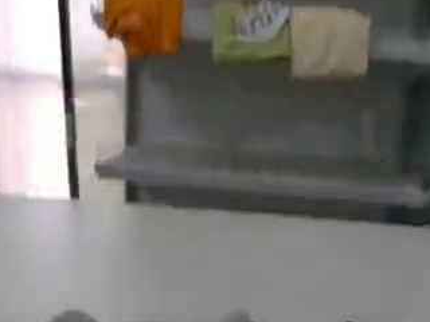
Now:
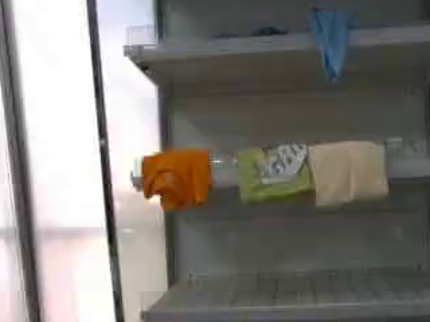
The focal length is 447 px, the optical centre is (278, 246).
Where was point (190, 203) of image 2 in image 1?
[157, 52]
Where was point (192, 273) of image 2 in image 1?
[153, 136]
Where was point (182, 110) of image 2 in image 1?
out of view
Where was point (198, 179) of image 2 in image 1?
[167, 26]
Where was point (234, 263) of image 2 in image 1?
[197, 132]
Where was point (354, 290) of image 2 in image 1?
[316, 172]
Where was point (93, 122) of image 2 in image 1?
out of view
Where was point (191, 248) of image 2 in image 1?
[153, 110]
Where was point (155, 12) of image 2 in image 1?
out of view
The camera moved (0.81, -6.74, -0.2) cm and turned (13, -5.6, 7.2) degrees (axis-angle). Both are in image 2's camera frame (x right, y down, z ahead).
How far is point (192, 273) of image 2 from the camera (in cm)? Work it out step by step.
Same point in image 1: (153, 136)
Lens distortion: small
Without the rotation = (153, 136) rotated by (-13, 5.6, -7.2) degrees = (196, 254)
Shift in y = 254 - 273 = -19 px
Pixels from centre = 254 - 246 = 8 px
Depth = (focal length * move down - pixels from centre * move ahead) / shift = (447 * (-6.74) - 8 * (-0.2)) / (-19) = (-3012.78 - (-1.6)) / (-19) = -3011.18 / (-19) = 158.5 cm
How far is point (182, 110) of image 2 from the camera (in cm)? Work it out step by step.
Same point in image 1: out of view, so can't triangulate
Depth ≈ 153.8 cm
